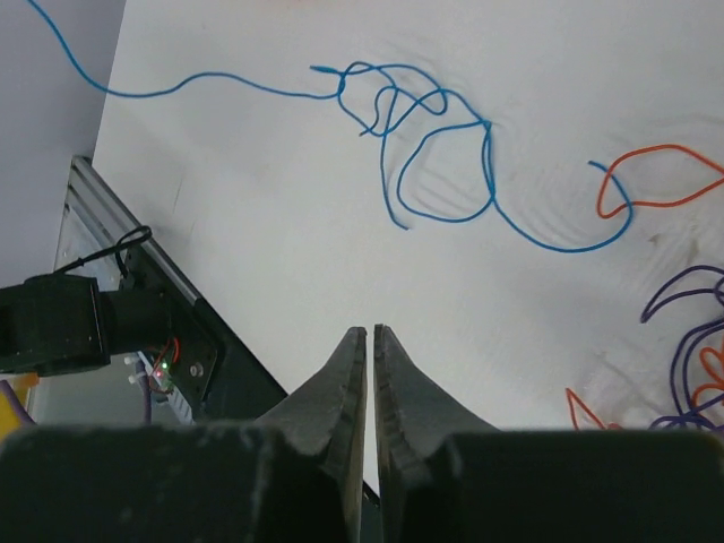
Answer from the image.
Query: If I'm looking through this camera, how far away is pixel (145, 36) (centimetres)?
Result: 52.6cm
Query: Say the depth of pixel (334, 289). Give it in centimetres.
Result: 35.4cm
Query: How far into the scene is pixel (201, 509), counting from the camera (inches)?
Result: 1.2in
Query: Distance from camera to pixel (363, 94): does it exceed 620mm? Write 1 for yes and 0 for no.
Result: 0
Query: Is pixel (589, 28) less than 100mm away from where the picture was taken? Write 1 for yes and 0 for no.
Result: 0
